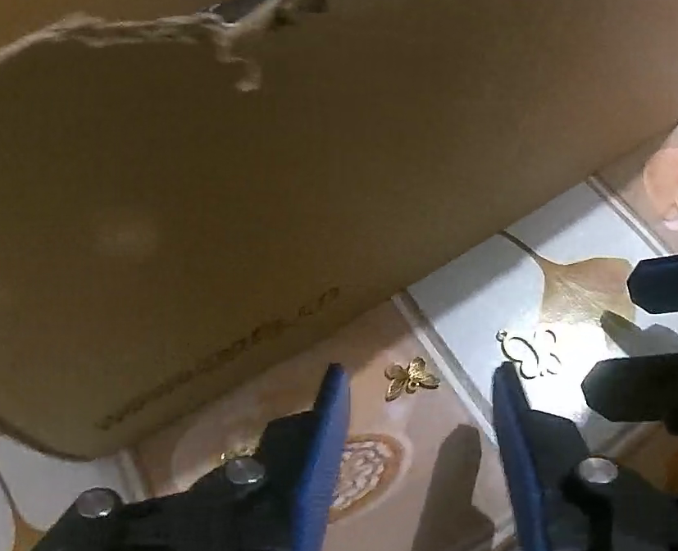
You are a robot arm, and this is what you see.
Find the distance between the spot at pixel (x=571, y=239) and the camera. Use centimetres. 16.5 cm
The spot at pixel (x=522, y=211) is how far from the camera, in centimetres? 16.7 cm
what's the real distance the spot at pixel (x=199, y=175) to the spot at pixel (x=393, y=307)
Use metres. 0.091 m
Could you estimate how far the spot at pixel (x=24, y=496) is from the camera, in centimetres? 12.6 cm
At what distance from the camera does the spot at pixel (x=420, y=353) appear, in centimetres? 14.6 cm
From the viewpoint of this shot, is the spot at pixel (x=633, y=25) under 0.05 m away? no
